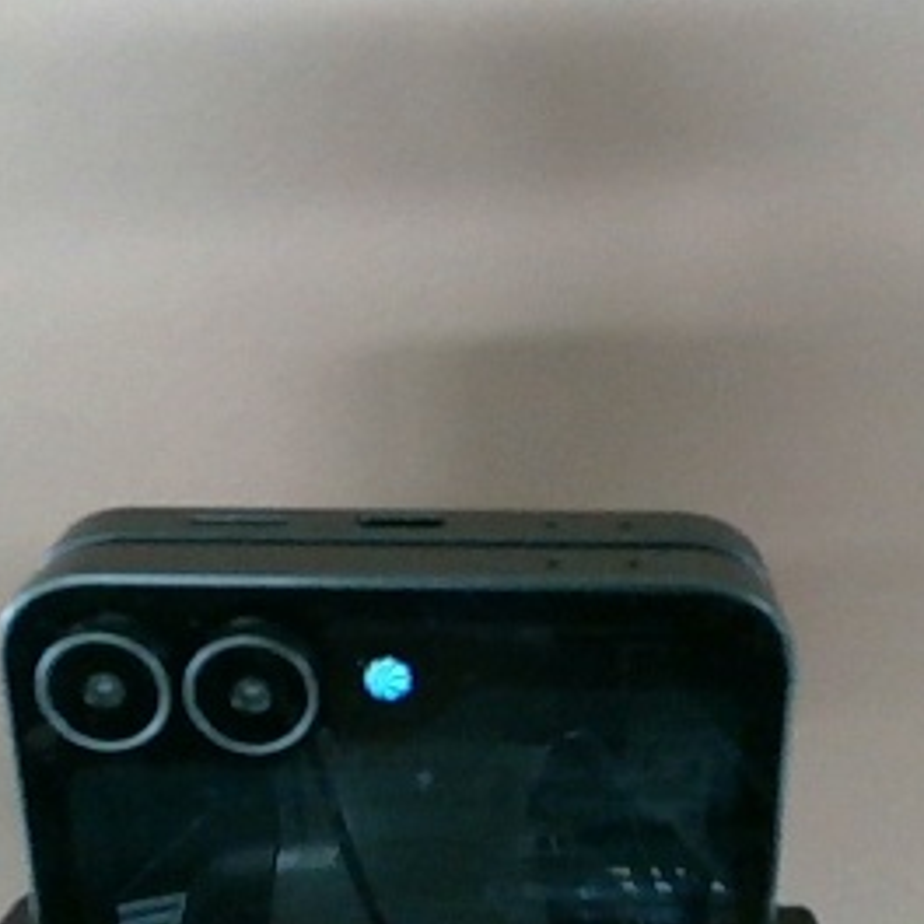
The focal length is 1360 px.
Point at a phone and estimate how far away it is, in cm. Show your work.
Position in the image: (400, 792)
Endpoints: (33, 882), (771, 882)
Apparent span = 771 - 33 = 738 px
Real span: about 7.0 cm
Distance = focal length * real span / apparent span = 1360 * 7.0 / 738 = 12.9 cm
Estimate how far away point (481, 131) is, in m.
0.214
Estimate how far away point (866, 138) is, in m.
0.213
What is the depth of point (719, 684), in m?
0.120
